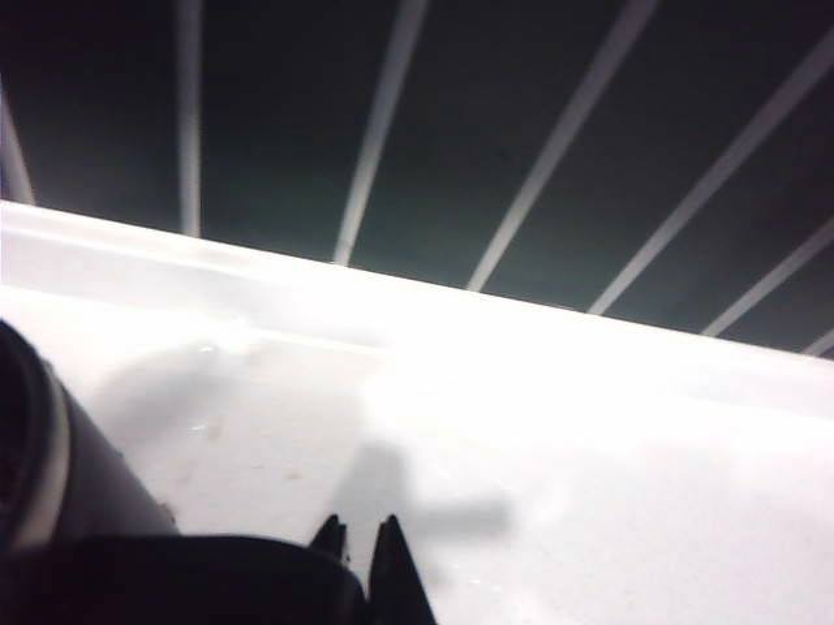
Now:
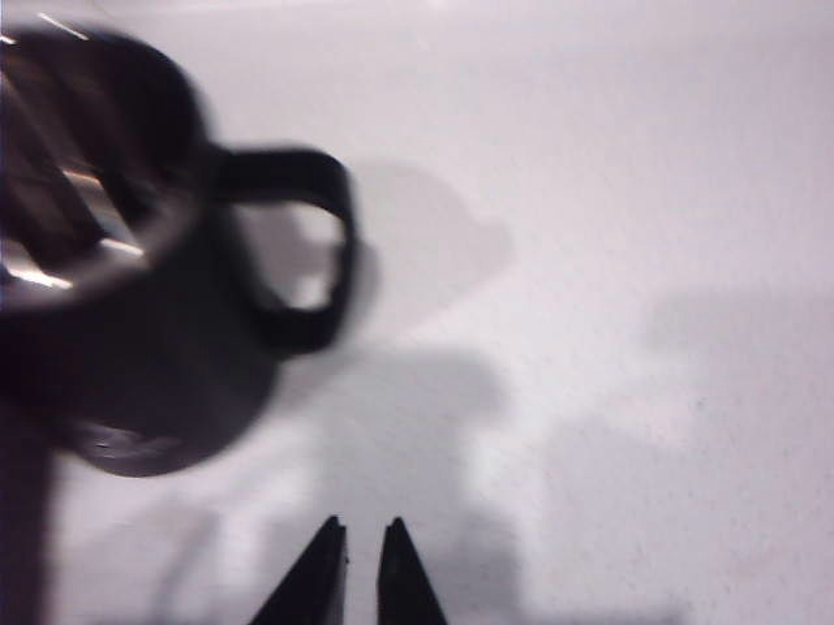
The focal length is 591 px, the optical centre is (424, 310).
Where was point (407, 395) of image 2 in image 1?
out of view
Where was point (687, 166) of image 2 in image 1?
out of view
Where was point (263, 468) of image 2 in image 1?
out of view
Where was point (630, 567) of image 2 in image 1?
out of view
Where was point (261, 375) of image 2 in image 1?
out of view
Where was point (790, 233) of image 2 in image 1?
out of view
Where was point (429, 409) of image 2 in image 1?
out of view
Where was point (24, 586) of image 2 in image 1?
out of view
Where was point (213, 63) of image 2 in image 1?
[303, 424]
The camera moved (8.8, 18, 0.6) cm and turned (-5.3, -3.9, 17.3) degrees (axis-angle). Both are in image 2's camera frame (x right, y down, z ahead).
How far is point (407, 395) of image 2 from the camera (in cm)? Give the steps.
Match in image 1: out of view, so can't triangulate
Depth: about 22.7 cm
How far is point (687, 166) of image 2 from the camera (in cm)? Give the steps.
Match in image 1: out of view, so can't triangulate
Depth: about 30.0 cm
